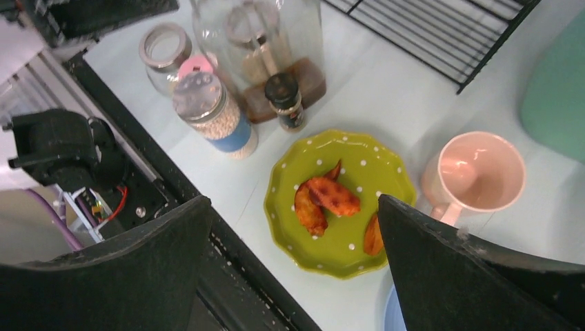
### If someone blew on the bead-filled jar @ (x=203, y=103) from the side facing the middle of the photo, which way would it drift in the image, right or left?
Left.

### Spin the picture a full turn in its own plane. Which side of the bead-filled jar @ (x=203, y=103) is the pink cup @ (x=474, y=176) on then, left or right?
Right.

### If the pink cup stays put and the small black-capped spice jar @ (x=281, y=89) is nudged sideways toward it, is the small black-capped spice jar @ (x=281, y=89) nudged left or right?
Right.

